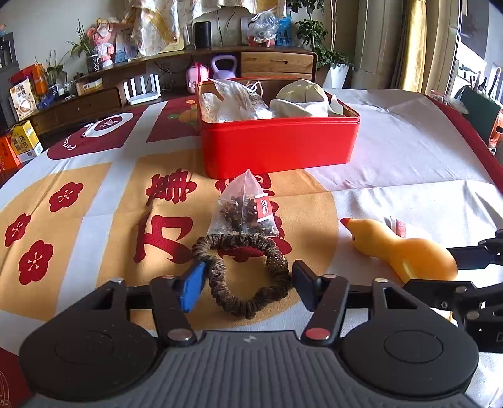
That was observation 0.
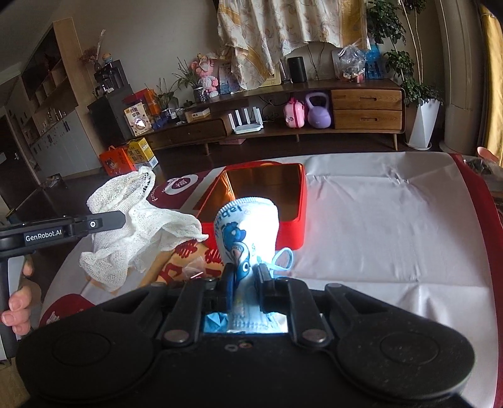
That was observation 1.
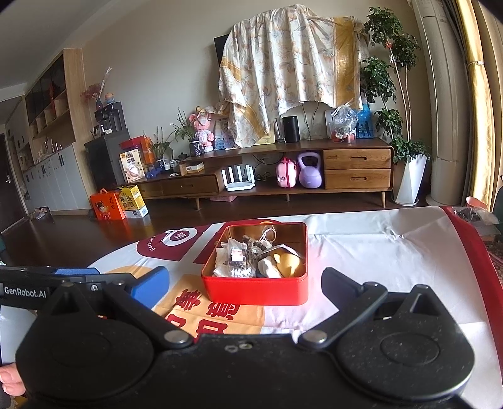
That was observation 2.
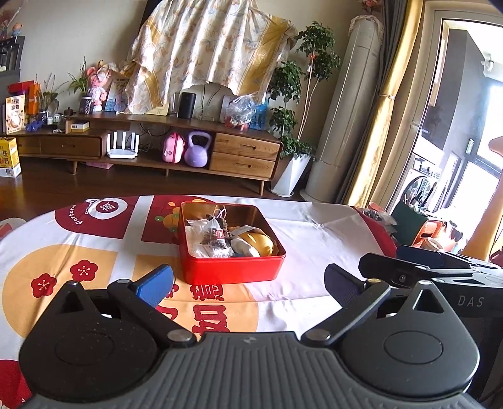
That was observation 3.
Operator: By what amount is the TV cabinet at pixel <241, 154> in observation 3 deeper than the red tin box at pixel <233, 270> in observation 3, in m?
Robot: 1.30 metres
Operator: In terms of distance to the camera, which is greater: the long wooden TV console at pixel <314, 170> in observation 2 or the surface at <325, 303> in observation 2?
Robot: The long wooden TV console at pixel <314, 170> in observation 2
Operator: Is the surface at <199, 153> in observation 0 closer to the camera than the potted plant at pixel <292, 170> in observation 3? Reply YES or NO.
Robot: YES
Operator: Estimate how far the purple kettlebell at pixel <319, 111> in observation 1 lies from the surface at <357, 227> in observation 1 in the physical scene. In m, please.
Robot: 1.32 metres
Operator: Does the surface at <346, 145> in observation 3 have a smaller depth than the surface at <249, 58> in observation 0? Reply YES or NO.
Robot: NO
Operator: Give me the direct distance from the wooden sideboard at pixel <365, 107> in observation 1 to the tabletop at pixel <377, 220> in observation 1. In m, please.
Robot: 1.27 metres
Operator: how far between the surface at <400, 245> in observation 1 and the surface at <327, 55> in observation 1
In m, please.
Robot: 1.69 metres
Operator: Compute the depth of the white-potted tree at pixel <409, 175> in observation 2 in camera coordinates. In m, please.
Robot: 1.35 metres
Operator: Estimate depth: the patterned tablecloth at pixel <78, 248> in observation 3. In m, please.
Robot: 0.36 metres
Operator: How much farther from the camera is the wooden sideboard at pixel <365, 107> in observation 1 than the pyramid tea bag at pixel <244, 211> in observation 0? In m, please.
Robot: 1.10 metres
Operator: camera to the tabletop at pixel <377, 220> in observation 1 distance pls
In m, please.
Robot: 0.37 metres
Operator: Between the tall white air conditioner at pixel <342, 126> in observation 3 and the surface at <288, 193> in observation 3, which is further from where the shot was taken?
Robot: The surface at <288, 193> in observation 3
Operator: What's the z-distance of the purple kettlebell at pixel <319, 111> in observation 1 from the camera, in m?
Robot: 1.44 metres
